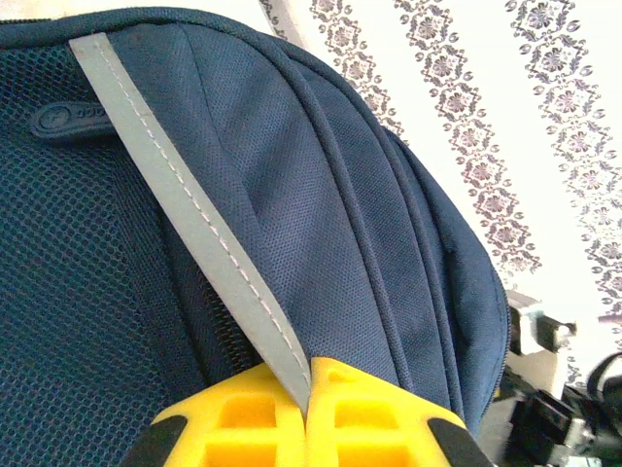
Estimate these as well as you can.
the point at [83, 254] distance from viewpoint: 9 centimeters.
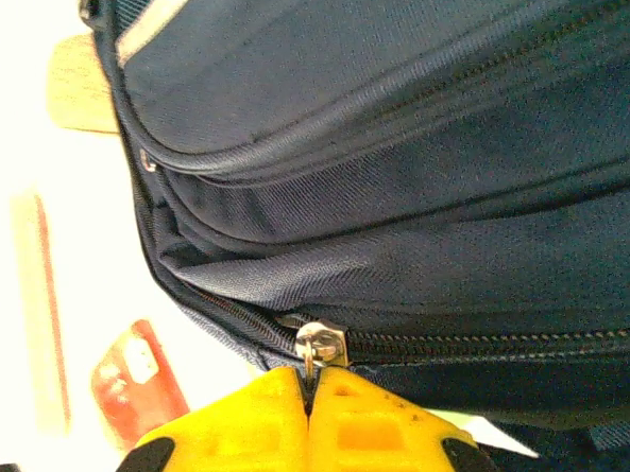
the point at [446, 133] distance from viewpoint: 9 centimeters.
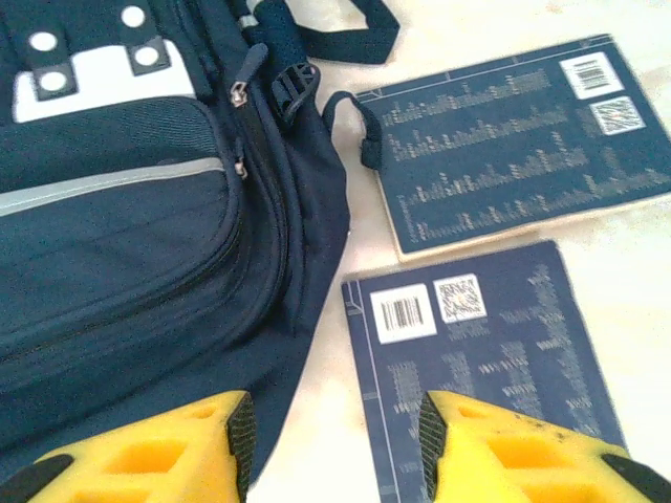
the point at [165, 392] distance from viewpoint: 20 centimeters.
